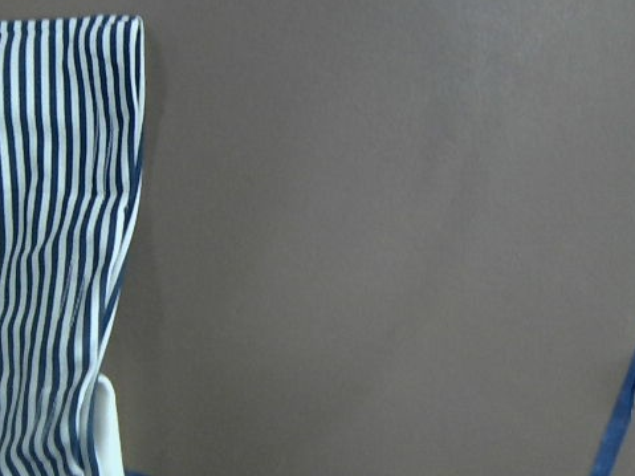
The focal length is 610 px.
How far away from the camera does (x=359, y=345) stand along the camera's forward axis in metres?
0.29

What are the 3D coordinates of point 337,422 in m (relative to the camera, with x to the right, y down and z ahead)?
(0.009, 0.086, 0.291)

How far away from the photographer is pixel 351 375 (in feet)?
0.95

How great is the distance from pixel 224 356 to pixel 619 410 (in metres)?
0.19

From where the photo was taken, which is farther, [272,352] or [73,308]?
[272,352]

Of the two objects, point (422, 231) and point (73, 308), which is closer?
point (73, 308)

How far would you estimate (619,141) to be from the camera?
11.57 inches

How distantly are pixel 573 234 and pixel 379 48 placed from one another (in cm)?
12.9

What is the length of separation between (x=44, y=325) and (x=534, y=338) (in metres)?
0.22

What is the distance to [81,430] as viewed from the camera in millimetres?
266

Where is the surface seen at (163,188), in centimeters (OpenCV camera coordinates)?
(-7.2, -2.3, 28.7)

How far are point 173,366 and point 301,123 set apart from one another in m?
0.13

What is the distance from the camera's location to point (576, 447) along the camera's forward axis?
0.967 feet

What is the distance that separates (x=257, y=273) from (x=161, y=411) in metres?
0.08

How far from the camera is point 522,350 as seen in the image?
11.55 inches

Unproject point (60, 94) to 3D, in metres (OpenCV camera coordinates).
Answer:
(-0.116, -0.065, 0.278)

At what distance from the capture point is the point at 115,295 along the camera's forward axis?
278 mm

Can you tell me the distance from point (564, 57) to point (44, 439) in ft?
0.96

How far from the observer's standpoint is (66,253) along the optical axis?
27.2 centimetres

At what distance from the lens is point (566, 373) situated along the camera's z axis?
0.965 feet
